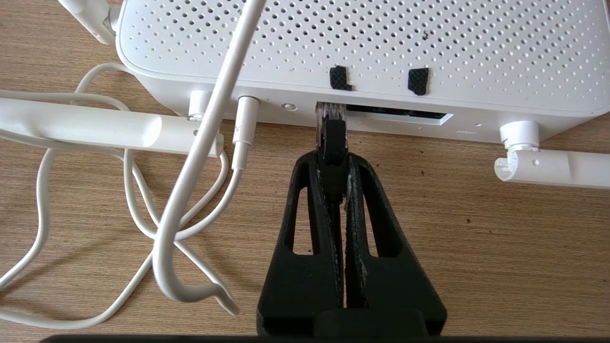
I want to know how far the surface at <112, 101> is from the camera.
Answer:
Somewhere near 14 centimeters.
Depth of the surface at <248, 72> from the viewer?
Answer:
It's roughly 12 centimeters from the lens.
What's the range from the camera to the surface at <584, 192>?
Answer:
It's roughly 14 centimeters from the lens.
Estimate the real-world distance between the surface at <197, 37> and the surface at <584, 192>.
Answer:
My estimate is 18 centimeters.
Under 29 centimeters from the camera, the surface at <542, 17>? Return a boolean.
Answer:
True
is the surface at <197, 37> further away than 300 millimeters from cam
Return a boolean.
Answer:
False
